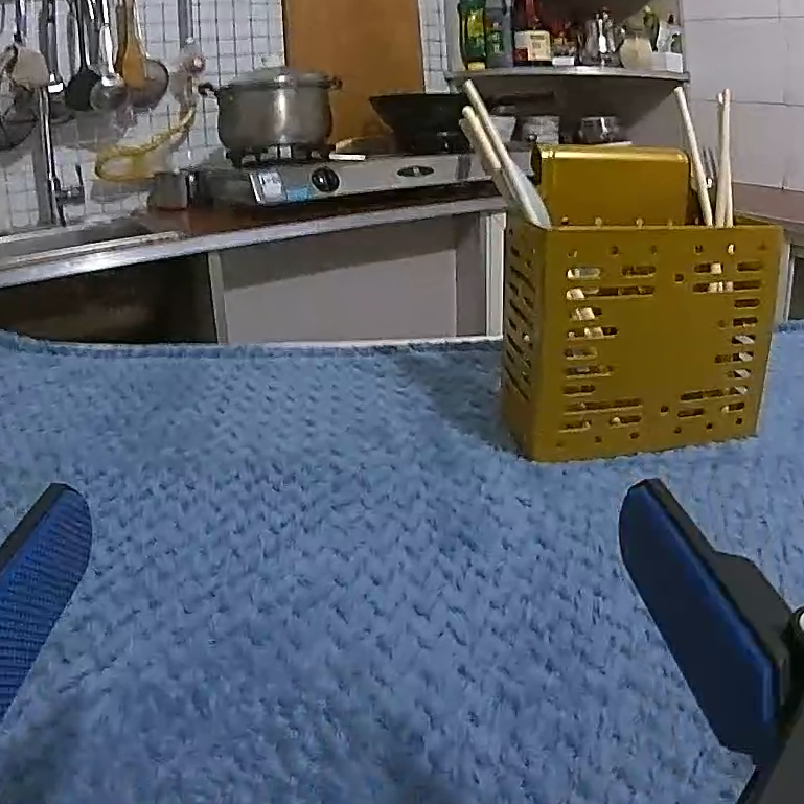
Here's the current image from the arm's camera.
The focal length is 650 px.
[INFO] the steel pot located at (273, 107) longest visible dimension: 0.23 metres
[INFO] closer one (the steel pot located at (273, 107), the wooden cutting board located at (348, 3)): the steel pot
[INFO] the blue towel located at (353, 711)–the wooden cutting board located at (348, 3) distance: 1.76 metres
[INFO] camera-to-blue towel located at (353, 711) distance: 0.18 metres
